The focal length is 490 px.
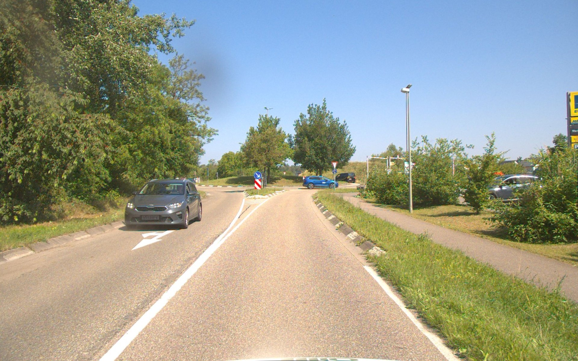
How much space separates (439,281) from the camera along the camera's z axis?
6.62 metres

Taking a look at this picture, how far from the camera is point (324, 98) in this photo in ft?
240

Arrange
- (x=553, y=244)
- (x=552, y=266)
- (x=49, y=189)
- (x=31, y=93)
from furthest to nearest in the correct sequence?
1. (x=49, y=189)
2. (x=31, y=93)
3. (x=553, y=244)
4. (x=552, y=266)

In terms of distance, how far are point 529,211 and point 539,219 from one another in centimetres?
69

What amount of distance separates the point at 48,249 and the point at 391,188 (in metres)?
27.1

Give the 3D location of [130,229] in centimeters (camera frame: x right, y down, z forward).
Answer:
(-496, 149, 1475)

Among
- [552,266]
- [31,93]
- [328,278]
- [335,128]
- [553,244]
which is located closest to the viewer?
[328,278]

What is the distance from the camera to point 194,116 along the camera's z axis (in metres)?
44.8

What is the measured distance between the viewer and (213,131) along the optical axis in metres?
44.7

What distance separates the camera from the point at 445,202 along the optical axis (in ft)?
93.0

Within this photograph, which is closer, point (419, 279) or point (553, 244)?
point (419, 279)

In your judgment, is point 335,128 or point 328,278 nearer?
point 328,278

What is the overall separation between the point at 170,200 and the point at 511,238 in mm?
10078

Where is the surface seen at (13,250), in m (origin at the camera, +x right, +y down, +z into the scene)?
(-5.36, 1.33, 9.31)

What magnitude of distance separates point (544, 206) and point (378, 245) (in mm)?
5981

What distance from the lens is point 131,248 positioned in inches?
409

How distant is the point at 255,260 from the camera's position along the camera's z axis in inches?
354

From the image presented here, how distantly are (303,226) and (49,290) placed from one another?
9.62 m

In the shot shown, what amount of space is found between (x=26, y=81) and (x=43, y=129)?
5.83ft

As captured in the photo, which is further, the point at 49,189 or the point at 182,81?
the point at 182,81

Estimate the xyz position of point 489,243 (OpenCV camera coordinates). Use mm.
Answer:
(5108, 1631, 12657)

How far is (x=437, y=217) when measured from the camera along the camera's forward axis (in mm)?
21494

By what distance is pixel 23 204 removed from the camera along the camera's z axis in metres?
15.6
